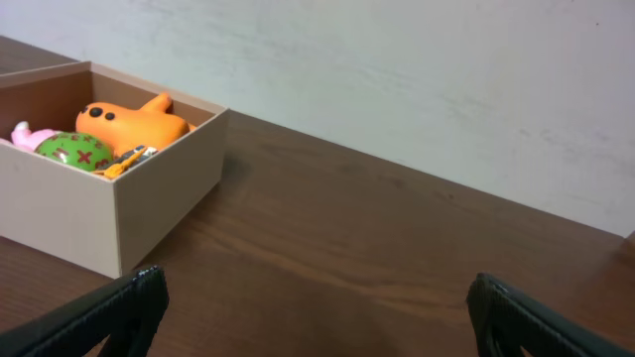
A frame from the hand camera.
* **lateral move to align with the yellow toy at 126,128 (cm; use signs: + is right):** -19.9
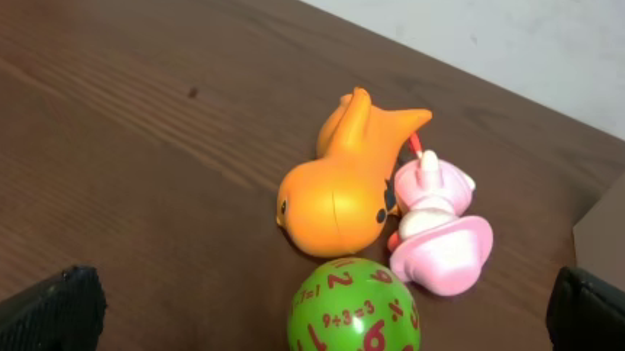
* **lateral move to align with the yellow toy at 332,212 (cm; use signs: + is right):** +0.8
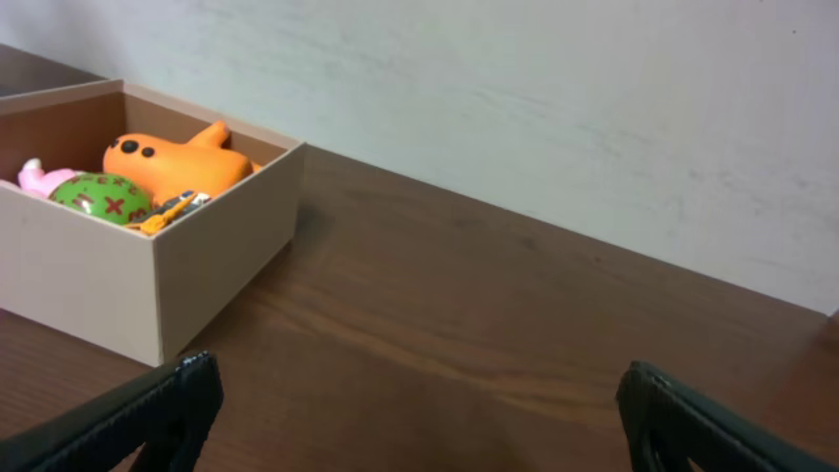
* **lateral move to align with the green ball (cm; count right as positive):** -20.6
